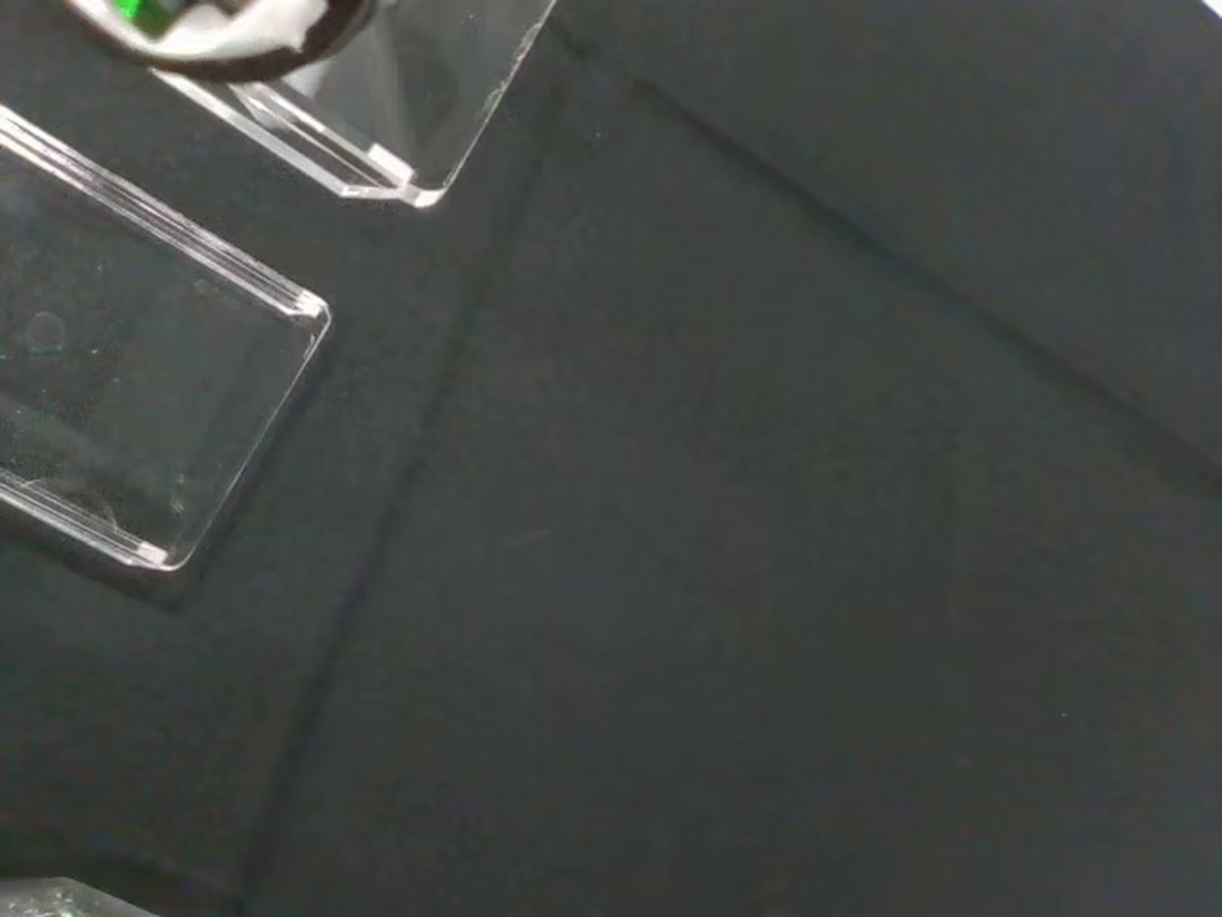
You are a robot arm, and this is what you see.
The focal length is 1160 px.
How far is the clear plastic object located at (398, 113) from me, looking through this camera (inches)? Roughly 6.8 inches
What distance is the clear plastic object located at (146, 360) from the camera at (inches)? Roughly 13.1 inches
